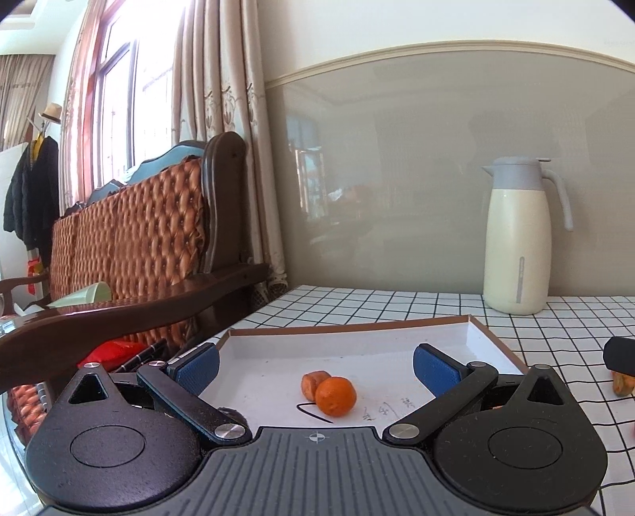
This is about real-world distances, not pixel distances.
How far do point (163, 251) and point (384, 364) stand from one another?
59.2 centimetres

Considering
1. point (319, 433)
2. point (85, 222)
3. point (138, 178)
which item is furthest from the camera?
point (85, 222)

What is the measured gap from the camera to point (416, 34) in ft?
1.631

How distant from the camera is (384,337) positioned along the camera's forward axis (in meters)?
0.373

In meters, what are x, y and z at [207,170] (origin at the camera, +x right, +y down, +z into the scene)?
(-0.251, -0.237, 0.618)

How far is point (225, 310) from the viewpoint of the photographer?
2.050 ft

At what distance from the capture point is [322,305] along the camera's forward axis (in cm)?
58.8

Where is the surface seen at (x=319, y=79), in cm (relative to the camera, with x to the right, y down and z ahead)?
(0.4, -48.7, 62.7)

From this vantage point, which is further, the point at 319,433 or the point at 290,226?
the point at 290,226

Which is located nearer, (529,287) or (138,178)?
(529,287)

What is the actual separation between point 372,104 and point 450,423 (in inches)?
27.02

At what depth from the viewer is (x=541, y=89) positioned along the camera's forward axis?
404 mm

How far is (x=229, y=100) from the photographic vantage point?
67.2cm

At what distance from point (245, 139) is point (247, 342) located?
539 millimetres

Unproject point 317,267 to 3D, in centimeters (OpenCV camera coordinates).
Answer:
(-0.1, -1.8, 75.3)

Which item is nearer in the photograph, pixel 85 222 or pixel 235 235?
pixel 235 235

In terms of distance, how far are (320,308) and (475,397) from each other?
0.506 meters

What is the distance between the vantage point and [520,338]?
1.182 ft

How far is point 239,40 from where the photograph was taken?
0.621m

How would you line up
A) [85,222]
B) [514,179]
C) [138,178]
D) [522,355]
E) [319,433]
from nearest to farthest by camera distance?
1. [319,433]
2. [522,355]
3. [514,179]
4. [138,178]
5. [85,222]

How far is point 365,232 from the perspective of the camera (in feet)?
2.215

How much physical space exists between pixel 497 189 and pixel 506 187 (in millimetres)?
19

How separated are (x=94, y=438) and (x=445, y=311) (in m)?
0.535
